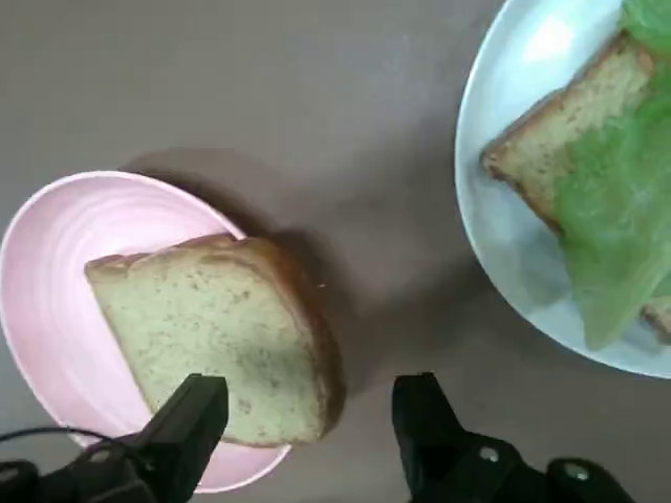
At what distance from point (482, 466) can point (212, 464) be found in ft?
0.695

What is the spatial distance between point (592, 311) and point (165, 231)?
0.201m

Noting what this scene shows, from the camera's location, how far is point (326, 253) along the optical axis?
8.30 inches

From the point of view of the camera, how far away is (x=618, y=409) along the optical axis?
0.643ft

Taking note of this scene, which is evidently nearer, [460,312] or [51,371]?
[460,312]

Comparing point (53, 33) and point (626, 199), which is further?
point (53, 33)

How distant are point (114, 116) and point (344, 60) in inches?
5.12

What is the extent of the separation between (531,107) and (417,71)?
4.9 centimetres

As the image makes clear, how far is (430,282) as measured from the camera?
0.660 feet

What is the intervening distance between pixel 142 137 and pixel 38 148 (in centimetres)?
7.4

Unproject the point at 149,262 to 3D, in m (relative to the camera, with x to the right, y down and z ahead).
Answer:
(-0.095, 0.003, 0.202)

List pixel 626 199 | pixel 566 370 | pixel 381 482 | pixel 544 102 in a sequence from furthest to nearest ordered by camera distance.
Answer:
pixel 381 482 > pixel 566 370 > pixel 544 102 > pixel 626 199

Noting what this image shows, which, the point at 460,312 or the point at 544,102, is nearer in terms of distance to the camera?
the point at 544,102

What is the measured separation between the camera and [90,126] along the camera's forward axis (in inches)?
8.81

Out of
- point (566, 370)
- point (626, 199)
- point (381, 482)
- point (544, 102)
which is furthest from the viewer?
point (381, 482)

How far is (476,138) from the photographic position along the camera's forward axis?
0.161 metres

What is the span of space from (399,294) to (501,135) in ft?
0.292

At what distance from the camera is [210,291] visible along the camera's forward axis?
188mm

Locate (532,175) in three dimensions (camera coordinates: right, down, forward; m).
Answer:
(0.073, -0.030, 0.153)

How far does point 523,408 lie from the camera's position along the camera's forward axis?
8.22 inches

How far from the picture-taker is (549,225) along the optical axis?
0.520ft

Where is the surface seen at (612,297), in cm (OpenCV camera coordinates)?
(8.6, 1.3, 12.6)

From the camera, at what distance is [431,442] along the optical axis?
0.099m
